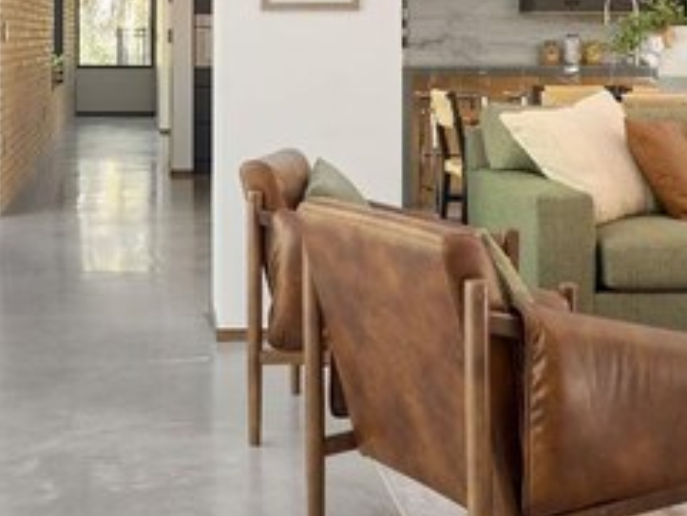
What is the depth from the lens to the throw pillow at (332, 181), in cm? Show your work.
Opposite edges: (305, 197), (366, 198)
Actual size across the view: about 15.6 cm
Size in pixels = sqrt((366 - 305)^2 + (198 - 197)^2) = 61 px
Focal length: about 1400 px
Distance = focal length * actual size / size in pixels = 1400 * 15.6 / 61 = 358.0 cm
